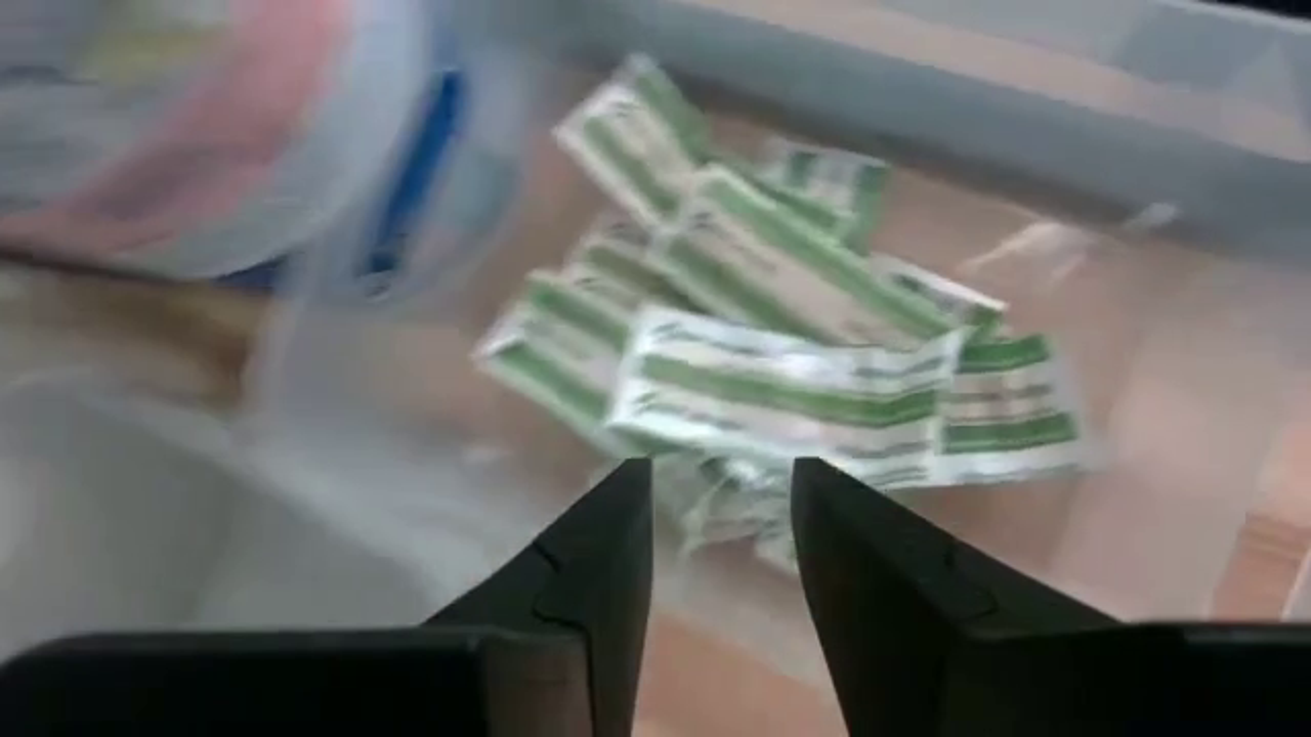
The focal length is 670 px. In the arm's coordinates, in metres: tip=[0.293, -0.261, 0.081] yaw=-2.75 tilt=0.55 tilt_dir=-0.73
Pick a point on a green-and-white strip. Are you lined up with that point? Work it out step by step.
Green-and-white strip: at (775, 406)
Where the gripper would land: (768, 473)
Offset right in the image ≈ 0.001 m
Offset up in the image ≈ 0.017 m
Image right, in the arm's axes = (cos(yaw), sin(yaw)) = (cos(-2.75), sin(-2.75)) = (-0.924, -0.382)
Image up, in the arm's axes = (-sin(yaw), cos(yaw)) = (0.382, -0.924)
Move = offset right × image right + offset up × image up = 0.001 × (-0.924, -0.382) + 0.017 × (0.382, -0.924) = (0.006, -0.016) m
Goal = tip + move = (0.293, -0.261) + (0.006, -0.016) = (0.299, -0.277) m
Distance to move = √(0.006² + (-0.016)²) = 0.017 m
Lined up (within 0.02 m)? 0.017 < 0.02, so yes
